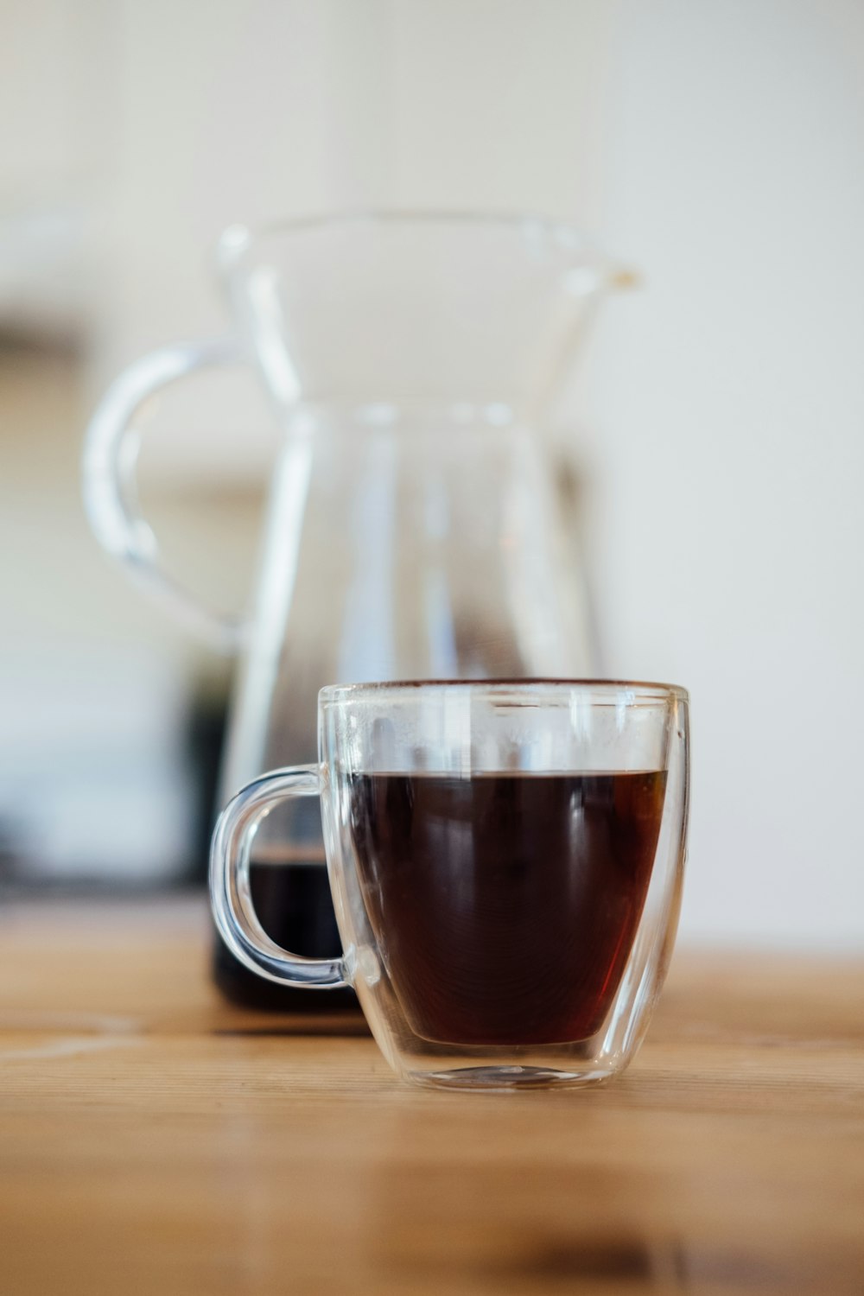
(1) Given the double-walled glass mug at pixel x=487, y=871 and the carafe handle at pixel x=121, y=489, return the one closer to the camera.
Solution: the double-walled glass mug
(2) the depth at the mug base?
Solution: 447 millimeters
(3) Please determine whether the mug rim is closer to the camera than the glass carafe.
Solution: yes
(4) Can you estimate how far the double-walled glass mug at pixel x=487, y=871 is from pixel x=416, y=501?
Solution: 157 millimeters
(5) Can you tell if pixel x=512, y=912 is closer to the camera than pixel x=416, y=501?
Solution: yes
